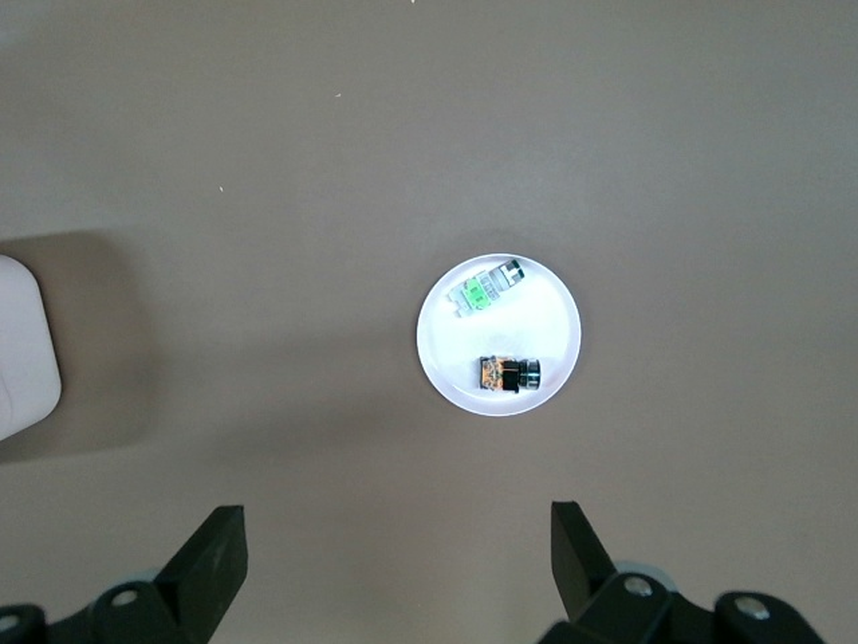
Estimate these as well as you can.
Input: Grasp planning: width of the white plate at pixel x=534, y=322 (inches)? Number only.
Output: 7.2
